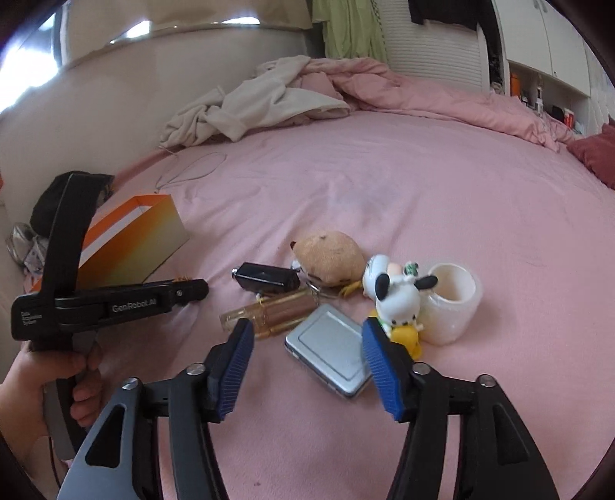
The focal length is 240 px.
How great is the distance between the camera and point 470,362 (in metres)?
0.115

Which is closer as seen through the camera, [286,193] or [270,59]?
[286,193]

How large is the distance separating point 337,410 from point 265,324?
2.90 inches

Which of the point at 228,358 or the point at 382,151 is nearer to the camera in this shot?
the point at 228,358

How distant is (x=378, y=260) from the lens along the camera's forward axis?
6.10 inches

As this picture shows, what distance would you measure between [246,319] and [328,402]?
6.8 cm

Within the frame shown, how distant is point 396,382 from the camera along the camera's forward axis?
0.068 meters

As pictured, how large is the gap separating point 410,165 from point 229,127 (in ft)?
1.930

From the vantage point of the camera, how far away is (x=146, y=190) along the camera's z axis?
499 millimetres

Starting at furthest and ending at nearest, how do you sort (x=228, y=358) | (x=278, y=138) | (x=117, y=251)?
1. (x=278, y=138)
2. (x=117, y=251)
3. (x=228, y=358)

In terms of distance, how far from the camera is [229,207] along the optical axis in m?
0.314

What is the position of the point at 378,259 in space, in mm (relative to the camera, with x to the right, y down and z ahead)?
(48, -1, 156)

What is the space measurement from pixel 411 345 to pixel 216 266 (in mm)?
186

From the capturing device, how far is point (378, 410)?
0.110 metres

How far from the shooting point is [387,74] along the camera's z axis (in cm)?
75.8

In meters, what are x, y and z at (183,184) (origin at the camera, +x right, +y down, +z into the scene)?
(-0.275, -0.172, 0.458)

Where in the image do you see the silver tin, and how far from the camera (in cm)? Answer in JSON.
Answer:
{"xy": [330, 354], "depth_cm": 12.5}

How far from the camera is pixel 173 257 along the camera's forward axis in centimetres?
24.7
